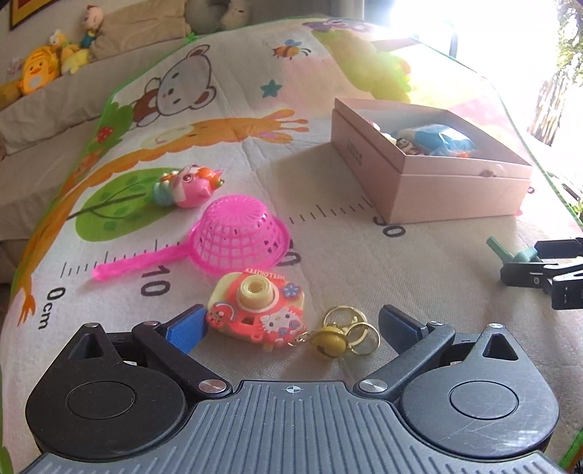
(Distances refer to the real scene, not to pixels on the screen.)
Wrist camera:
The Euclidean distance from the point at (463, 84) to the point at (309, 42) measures 36.0 cm.
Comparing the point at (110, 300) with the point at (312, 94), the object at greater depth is the point at (312, 94).
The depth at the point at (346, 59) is 48.1 cm.
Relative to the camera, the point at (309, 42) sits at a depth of 49.1 cm.
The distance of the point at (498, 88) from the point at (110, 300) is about 77.8 cm.
